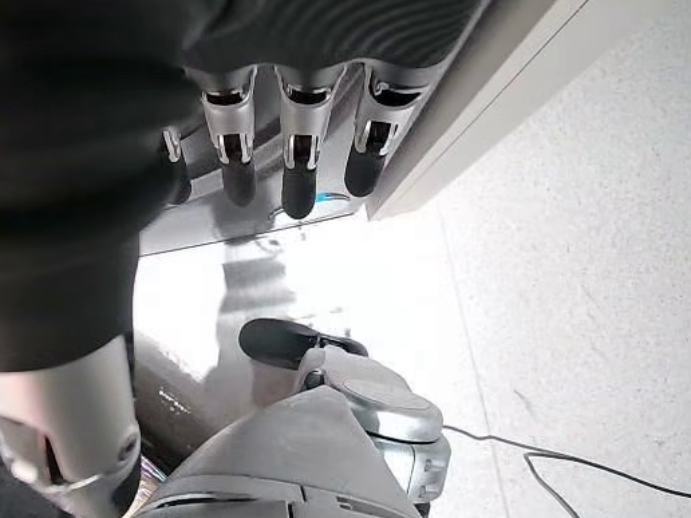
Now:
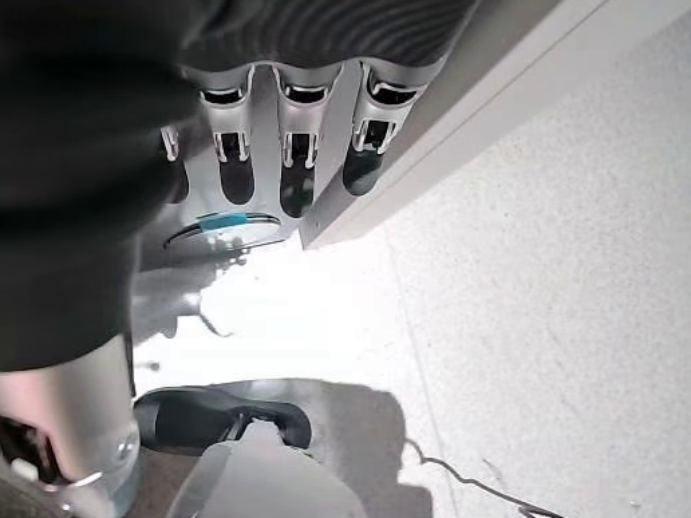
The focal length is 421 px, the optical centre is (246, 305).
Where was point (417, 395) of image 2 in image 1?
[459, 337]
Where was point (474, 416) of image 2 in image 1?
[509, 357]
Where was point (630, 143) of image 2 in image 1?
[675, 122]
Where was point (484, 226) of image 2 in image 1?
[527, 199]
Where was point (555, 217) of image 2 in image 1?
[595, 190]
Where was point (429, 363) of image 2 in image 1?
[470, 312]
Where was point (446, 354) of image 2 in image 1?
[486, 305]
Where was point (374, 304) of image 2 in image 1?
[424, 264]
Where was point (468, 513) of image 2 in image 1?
[499, 434]
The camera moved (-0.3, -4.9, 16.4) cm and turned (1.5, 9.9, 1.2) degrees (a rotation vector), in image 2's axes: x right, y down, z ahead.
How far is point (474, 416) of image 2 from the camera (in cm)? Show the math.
In image 1: (509, 357)
Lens distortion: small
With the camera's turn undone = (509, 357) rotated by (-1.5, -9.9, -1.2) degrees = (419, 359)
Disparity in y = 359 - 416 = -57 px
Pixels from centre = 359 - 305 = 54 px
Depth = (focal length · move down - pixels from centre · move ahead) / disparity = (421 · (-4.9) - 54 · 16.4) / (-57) = (-2062.9 - 885.6) / (-57) = -2948.5 / (-57) = 51.7 cm
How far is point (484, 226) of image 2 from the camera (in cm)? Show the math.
In image 1: (527, 199)
Lens distortion: small
With the camera's turn undone = (527, 199) rotated by (-1.5, -9.9, -1.2) degrees = (429, 215)
Disparity in x = 429 - 484 = -55 px
Pixels from centre = 429 - 246 = 183 px
Depth = (focal length · move right - pixels from centre · move ahead) / disparity = (421 · (-0.3) - 183 · 16.4) / (-55) = (-126.3 - 3001.2) / (-55) = -3127.5 / (-55) = 56.9 cm
